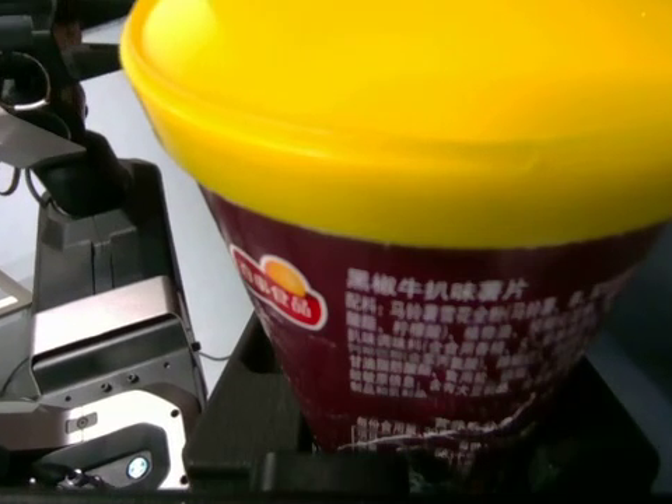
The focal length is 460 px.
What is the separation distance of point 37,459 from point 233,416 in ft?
1.340

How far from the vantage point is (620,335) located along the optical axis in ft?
0.908

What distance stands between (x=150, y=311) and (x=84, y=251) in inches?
4.82

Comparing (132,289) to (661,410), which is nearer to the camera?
(661,410)

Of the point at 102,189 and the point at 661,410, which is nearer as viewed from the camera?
the point at 661,410

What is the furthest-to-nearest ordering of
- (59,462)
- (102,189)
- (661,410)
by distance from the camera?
(102,189), (59,462), (661,410)

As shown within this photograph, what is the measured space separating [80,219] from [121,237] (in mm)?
56

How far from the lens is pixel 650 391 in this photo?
0.255m

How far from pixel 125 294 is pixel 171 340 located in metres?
0.069

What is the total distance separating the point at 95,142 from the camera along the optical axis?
1.665 ft

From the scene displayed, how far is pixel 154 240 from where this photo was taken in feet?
1.737

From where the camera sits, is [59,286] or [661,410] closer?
[661,410]

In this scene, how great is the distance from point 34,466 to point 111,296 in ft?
0.535

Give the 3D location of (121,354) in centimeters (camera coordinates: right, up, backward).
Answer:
(-20.9, -10.1, -46.0)

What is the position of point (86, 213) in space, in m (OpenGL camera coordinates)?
(-0.283, 0.044, -0.537)

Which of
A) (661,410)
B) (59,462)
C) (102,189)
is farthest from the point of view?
(102,189)

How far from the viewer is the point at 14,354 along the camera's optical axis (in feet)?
4.894

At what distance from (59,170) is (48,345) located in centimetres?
18.1

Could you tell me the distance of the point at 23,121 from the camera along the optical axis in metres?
0.433

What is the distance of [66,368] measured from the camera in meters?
0.450

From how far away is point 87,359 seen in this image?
0.453 m

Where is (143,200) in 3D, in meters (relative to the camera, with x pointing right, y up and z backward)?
(-0.228, 0.061, -0.560)

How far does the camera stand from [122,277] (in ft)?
1.631
